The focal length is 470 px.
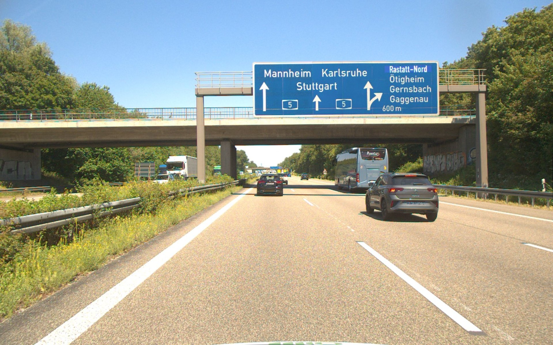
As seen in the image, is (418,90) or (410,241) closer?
(410,241)

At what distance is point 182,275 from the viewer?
7.06m

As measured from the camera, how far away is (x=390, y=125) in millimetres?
47610

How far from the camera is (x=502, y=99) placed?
35177mm

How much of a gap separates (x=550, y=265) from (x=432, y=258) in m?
1.91

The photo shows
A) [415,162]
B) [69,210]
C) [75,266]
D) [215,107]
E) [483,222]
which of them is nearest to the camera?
[75,266]

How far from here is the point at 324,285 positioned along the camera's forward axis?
6.40 meters

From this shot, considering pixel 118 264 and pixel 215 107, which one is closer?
pixel 118 264

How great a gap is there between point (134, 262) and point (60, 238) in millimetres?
2494

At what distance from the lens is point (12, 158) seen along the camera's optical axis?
173 feet

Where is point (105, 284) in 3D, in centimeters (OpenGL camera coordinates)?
(-240, -149, -636)

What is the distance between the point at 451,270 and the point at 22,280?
6.24 metres

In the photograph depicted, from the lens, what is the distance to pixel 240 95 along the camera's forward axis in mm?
31633

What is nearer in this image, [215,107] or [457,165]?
[215,107]

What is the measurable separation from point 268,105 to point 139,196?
59.4 ft

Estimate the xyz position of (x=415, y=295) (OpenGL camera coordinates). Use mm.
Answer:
(1708, -1533, -5927)

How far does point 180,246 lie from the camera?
960 cm

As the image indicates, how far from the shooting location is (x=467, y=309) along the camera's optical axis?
5324 millimetres

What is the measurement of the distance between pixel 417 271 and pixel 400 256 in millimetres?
1268

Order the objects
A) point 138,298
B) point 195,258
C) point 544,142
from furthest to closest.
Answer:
1. point 544,142
2. point 195,258
3. point 138,298

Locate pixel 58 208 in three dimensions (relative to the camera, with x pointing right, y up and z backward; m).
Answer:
(-4.33, -0.71, -9.03)

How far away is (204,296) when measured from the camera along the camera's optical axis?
5.78 metres

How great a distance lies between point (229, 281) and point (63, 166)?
6599 centimetres
